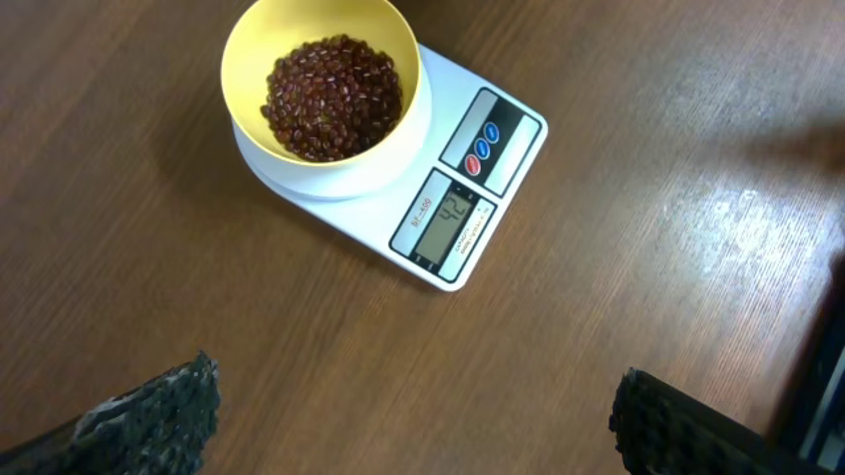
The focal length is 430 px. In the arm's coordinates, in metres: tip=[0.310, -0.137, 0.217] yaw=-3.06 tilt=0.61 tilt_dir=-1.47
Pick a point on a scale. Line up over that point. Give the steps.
Scale: at (417, 205)
Going straight down, the gripper lands at: (425, 329)
Error right in the image ≈ -0.007 m
Error up in the image ≈ 0.089 m
Image right, in the arm's axes = (cos(yaw), sin(yaw)) = (cos(-3.06), sin(-3.06)) = (-0.997, -0.082)
Image up, in the arm's axes = (-sin(yaw), cos(yaw)) = (0.082, -0.997)
Move = error right × image right + error up × image up = -0.007 × (-0.997, -0.082) + 0.089 × (0.082, -0.997) = (0.014, -0.088) m
Target = tip + move = (0.310, -0.137) + (0.014, -0.088) = (0.324, -0.225) m
Length of the move = √(0.014² + (-0.088)²) = 0.089 m
Lined up before the move (within 0.02 m)? 0.089 ≥ 0.02, so no
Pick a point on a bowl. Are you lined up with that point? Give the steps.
Bowl: at (283, 24)
Going straight down, the gripper lands at: (425, 329)
Error right in the image ≈ -0.096 m
Error up in the image ≈ 0.199 m
Image right, in the arm's axes = (cos(yaw), sin(yaw)) = (cos(-3.06), sin(-3.06)) = (-0.997, -0.082)
Image up, in the arm's axes = (-sin(yaw), cos(yaw)) = (0.082, -0.997)
Move = error right × image right + error up × image up = -0.096 × (-0.997, -0.082) + 0.199 × (0.082, -0.997) = (0.112, -0.191) m
Target = tip + move = (0.310, -0.137) + (0.112, -0.191) = (0.422, -0.328) m
Length of the move = √(0.112² + (-0.191)²) = 0.221 m
Lined up (within 0.02 m)? 0.221 ≥ 0.02, so no
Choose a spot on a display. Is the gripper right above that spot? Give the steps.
Display: at (436, 242)
Going straight down, the gripper lands at: (425, 329)
Error right in the image ≈ 0.007 m
Error up in the image ≈ 0.063 m
Image right, in the arm's axes = (cos(yaw), sin(yaw)) = (cos(-3.06), sin(-3.06)) = (-0.997, -0.082)
Image up, in the arm's axes = (-sin(yaw), cos(yaw)) = (0.082, -0.997)
Move = error right × image right + error up × image up = 0.007 × (-0.997, -0.082) + 0.063 × (0.082, -0.997) = (-0.002, -0.063) m
Target = tip + move = (0.310, -0.137) + (-0.002, -0.063) = (0.308, -0.200) m
Length of the move = √((-0.002)² + (-0.063)²) = 0.063 m
Lined up (within 0.02 m)? 0.063 ≥ 0.02, so no
